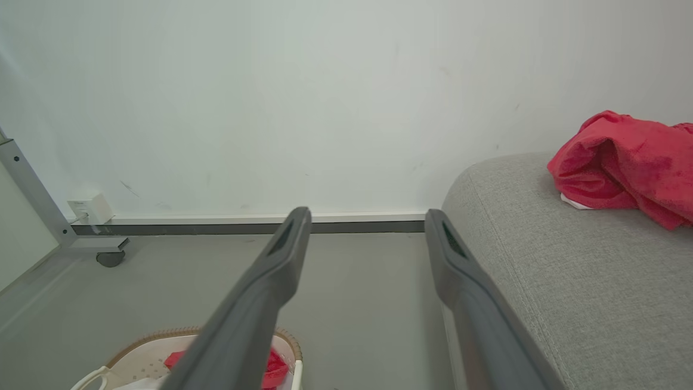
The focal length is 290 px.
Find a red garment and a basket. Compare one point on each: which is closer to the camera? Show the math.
Red garment: pixel (651, 166), depth ≈ 23.9 cm
Basket: pixel (135, 365), depth ≈ 43.5 cm
Depths: 23.9 < 43.5
Closer to the camera: red garment
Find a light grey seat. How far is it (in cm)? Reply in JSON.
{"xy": [627, 292], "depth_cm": 22.4}
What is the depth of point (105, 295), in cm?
72.7
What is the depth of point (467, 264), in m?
0.082
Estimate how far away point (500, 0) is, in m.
0.543
